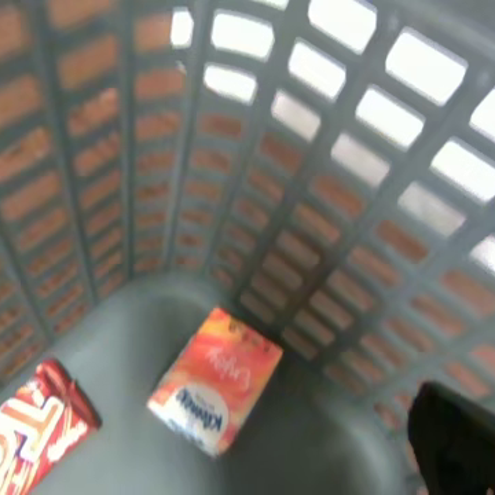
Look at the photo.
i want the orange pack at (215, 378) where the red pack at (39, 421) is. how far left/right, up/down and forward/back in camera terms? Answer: 10.3 cm to the left, 2.0 cm down and 1.6 cm back
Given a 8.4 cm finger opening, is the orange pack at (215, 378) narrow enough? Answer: yes
